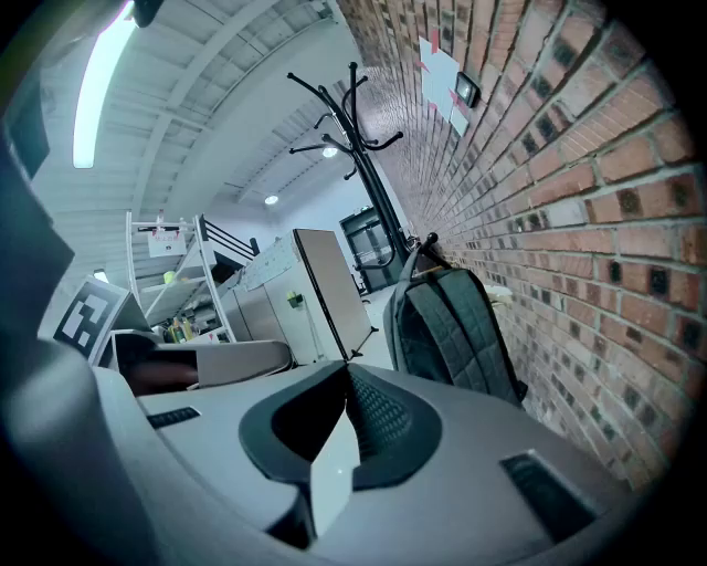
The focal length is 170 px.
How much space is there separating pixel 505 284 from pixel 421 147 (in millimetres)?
962

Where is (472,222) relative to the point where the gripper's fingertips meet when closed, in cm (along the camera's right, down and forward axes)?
(62.3, -35.0, 61.8)

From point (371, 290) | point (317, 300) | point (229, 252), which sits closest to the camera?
point (317, 300)

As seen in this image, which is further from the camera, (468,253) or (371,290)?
(371,290)

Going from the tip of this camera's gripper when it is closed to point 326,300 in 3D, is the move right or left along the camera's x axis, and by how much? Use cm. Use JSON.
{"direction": "left", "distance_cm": 28.8}

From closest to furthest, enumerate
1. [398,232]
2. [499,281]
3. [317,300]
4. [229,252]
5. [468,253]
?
1. [398,232]
2. [499,281]
3. [468,253]
4. [317,300]
5. [229,252]

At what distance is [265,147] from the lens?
3.732 meters

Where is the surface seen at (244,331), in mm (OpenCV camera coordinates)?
(-1944, 913, 2648)

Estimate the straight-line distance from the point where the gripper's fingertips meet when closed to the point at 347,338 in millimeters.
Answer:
1931

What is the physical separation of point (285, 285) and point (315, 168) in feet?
17.009

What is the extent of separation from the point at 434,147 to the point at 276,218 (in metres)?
6.621

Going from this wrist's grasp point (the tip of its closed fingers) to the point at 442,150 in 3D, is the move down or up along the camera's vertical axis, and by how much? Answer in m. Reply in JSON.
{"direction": "up", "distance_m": 0.696}

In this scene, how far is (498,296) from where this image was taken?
34.2cm

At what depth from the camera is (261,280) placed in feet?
7.155

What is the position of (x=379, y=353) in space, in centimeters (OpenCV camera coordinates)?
(30.0, 80.4, 174.8)

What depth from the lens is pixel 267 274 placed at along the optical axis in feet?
6.877

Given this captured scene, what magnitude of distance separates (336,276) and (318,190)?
4.503 meters

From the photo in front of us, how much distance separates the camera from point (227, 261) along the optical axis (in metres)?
3.504

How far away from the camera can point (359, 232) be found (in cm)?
539.2

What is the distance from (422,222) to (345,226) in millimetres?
3568

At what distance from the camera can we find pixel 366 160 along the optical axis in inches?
15.00

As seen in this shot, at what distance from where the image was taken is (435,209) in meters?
1.300

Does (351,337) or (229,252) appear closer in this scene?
(351,337)

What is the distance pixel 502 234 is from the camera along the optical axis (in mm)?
498

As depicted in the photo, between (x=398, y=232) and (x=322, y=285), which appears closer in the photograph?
(x=398, y=232)

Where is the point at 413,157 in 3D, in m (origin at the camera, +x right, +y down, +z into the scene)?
(0.510, -1.023, 1.157)

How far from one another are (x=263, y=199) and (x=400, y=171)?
18.514 ft
